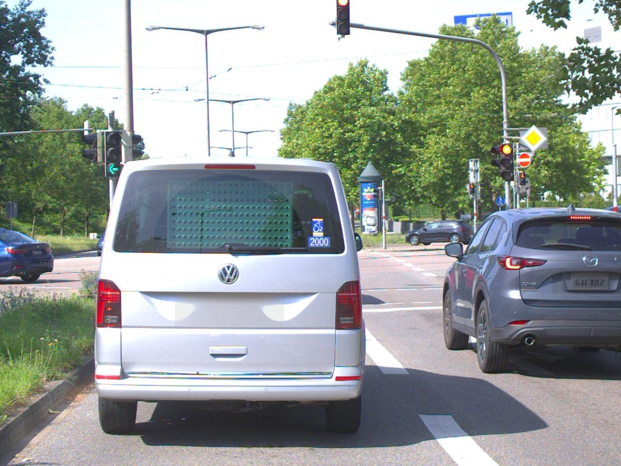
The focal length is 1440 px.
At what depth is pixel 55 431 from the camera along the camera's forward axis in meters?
10.4

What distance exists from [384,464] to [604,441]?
6.45 ft

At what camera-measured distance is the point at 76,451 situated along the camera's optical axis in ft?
31.1

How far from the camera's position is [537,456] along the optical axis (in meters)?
9.55

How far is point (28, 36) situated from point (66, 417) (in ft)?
231

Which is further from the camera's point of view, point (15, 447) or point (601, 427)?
point (601, 427)

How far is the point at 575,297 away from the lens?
535 inches

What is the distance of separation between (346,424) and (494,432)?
4.09 feet

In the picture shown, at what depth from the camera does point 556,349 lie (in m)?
14.2

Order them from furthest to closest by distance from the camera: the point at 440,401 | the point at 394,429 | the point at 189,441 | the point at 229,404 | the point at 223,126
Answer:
the point at 223,126 → the point at 440,401 → the point at 394,429 → the point at 189,441 → the point at 229,404

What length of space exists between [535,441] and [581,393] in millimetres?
2913

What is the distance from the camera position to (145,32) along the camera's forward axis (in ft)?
94.3

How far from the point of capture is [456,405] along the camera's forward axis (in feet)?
39.1

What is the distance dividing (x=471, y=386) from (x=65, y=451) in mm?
5066

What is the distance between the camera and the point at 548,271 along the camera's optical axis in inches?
535

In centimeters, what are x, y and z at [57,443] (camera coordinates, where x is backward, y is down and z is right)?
(-974, 142, -172)

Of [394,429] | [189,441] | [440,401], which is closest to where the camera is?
[189,441]

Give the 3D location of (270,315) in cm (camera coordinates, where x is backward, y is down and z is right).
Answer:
(-923, 53, -26)

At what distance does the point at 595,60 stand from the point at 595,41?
459 mm

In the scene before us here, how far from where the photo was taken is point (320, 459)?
9.21 m

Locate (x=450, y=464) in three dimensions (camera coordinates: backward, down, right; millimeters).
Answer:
(-9037, 1446, 876)

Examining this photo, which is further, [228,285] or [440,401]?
[440,401]
